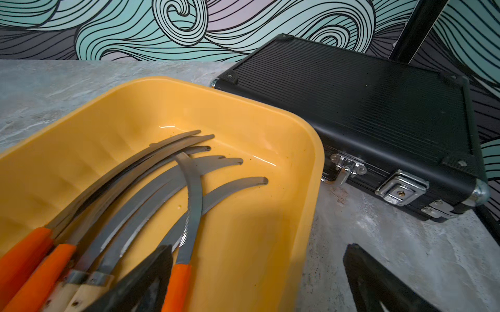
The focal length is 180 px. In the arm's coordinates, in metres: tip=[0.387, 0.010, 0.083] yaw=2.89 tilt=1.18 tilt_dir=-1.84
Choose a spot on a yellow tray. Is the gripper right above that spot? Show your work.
Yellow tray: pixel (247, 261)
Spot straight below the gripper: (253, 276)
Error right in the image ≈ -0.006 m
Error up in the image ≈ 0.011 m
Image right, in the arm's axes = (cos(yaw), sin(yaw)) = (cos(2.89), sin(2.89)) = (-0.969, 0.249)
Image up, in the arm's axes = (-sin(yaw), cos(yaw)) = (-0.249, -0.969)
Move = error right × image right + error up × image up = -0.006 × (-0.969, 0.249) + 0.011 × (-0.249, -0.969) = (0.003, -0.012) m
New position = tip + move = (0.387, 0.010) + (0.003, -0.012) = (0.390, -0.002) m
Distance to move = √(0.003² + (-0.012)²) = 0.012 m
Lined up (within 0.02 m)? 0.012 < 0.02, so yes
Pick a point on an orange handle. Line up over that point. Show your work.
Orange handle: pixel (177, 288)
Spot straight below the gripper: (253, 276)
Error right in the image ≈ -0.061 m
Error up in the image ≈ -0.009 m
Image right, in the arm's axes = (cos(yaw), sin(yaw)) = (cos(2.89), sin(2.89)) = (-0.969, 0.249)
Image up, in the arm's axes = (-sin(yaw), cos(yaw)) = (-0.249, -0.969)
Move = error right × image right + error up × image up = -0.061 × (-0.969, 0.249) + (-0.009) × (-0.249, -0.969) = (0.061, -0.006) m
New position = tip + move = (0.387, 0.010) + (0.061, -0.006) = (0.448, 0.004) m
Distance to move = √(0.061² + (-0.006)²) = 0.061 m
Lined up before the move (within 0.02 m)? 0.061 ≥ 0.02, so no
